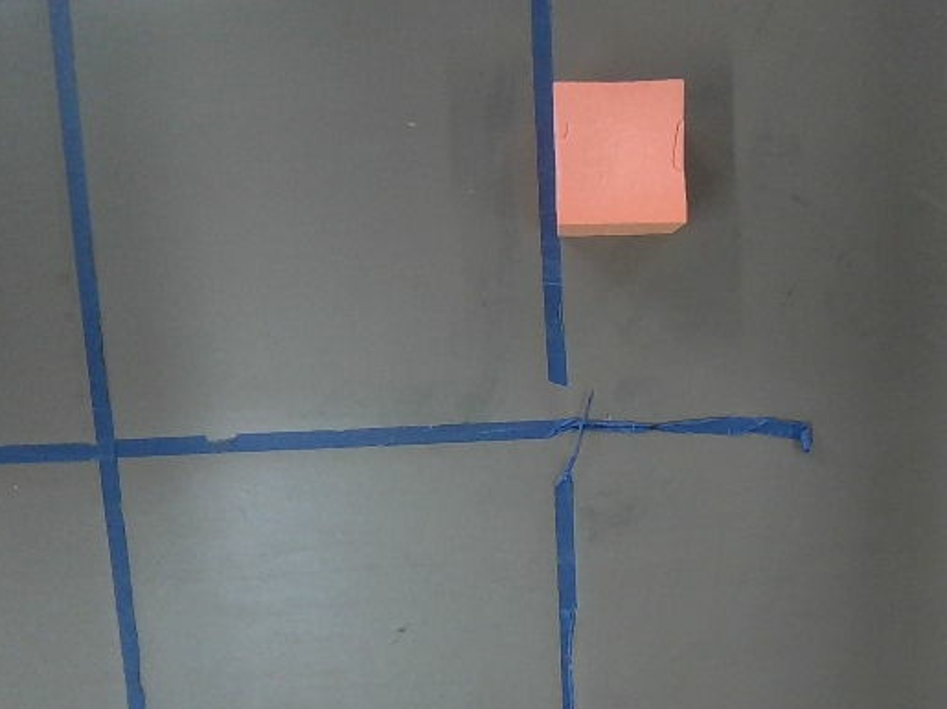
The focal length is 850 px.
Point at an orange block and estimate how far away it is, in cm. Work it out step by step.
Position in the image: (618, 131)
Opposite edges: (555, 159), (682, 155)
Span in the image = √((682 - 555)² + (159 - 155)²) = 127 px
Physical span ≈ 5.8 cm
Depth = focal length × physical span / span in the image = 850 × 5.8 / 127 = 38.8 cm
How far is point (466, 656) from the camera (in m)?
0.482
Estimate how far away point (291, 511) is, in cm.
46.9
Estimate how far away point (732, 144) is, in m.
0.444
